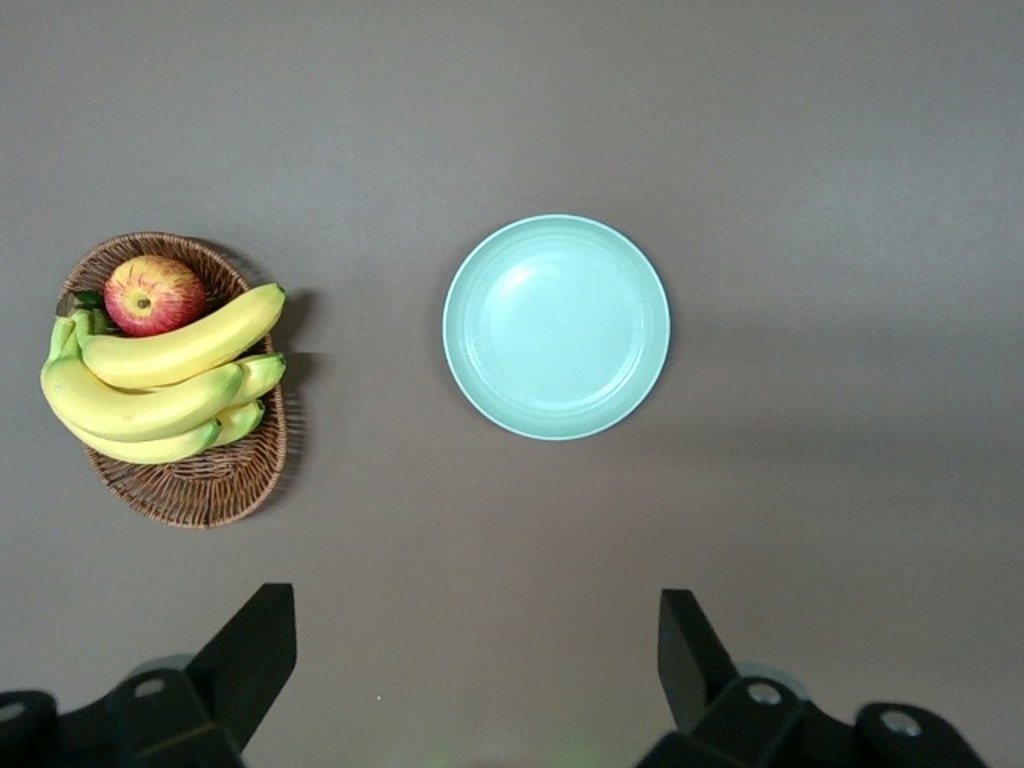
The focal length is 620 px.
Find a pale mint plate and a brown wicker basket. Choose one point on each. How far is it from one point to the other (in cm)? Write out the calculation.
Pale mint plate: pixel (557, 324), depth ≈ 56.3 cm
Brown wicker basket: pixel (191, 490), depth ≈ 61.3 cm
Difference across the image ≈ 39.5 cm
Depth difference = 61.3 - 56.3 = 5.0 cm
Straight-line distance = √(difference across the image² + depth difference²) = √(39.5² + 5.0²) = 39.8 cm
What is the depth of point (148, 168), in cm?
56.2
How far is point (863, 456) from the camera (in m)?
0.577
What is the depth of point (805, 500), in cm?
58.9
